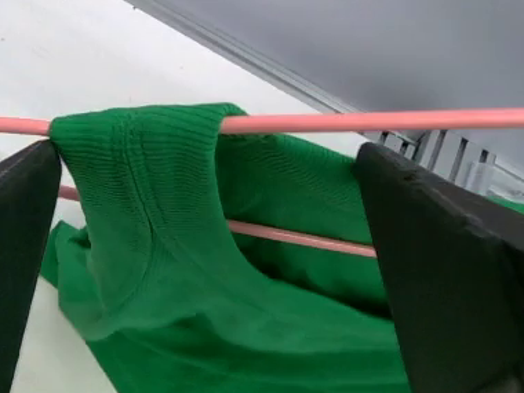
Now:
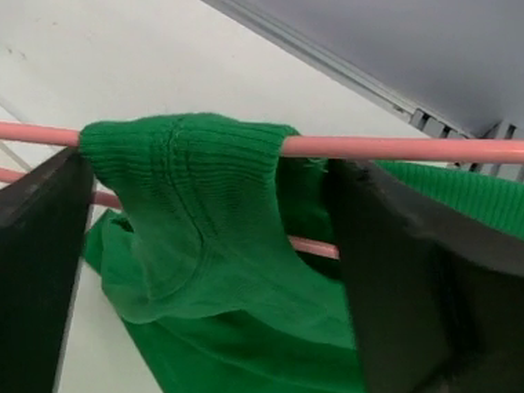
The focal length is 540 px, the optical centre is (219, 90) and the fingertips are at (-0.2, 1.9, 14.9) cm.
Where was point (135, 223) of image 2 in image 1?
[92, 222]
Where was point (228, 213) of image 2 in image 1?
[175, 196]
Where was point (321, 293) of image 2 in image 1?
[264, 291]
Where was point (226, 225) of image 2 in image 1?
[174, 212]
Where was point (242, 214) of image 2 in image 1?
[187, 197]
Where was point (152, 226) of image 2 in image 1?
[108, 220]
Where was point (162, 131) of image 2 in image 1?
[122, 116]
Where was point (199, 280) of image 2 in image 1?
[150, 280]
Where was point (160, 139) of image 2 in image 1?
[121, 121]
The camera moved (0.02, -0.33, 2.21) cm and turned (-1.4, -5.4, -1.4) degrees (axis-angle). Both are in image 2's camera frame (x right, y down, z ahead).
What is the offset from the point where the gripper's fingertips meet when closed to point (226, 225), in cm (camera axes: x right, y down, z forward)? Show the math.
In image 1: (174, 212)
Lens distortion: small
Corrected for the turn = (174, 212) rotated by (1.4, 5.4, 1.4) degrees = (222, 197)
Disparity in y = 197 - 225 = -28 px
Pixels from centre = 197 - 90 = 107 px
Depth = (focal length * move down - pixels from centre * move ahead) / disparity = (540 * (-0.33) - 107 * 2.21) / (-28) = (-178.2 - 236.47) / (-28) = -414.67 / (-28) = 14.8 cm
Right of the camera = (x - centre x) * depth / focal length = (226 - 219) * 14.8 / 540 = 0.2 cm
Down from the camera = (y - centre y) * depth / focal length = (225 - 90) * 14.8 / 540 = 3.7 cm
Offset = (right, down, depth) - fingertips = (0.2, 3.7, 14.8) - (-0.2, 1.9, 14.9) = (0.4, 1.8, -0.1) cm
Between the fingers? maybe
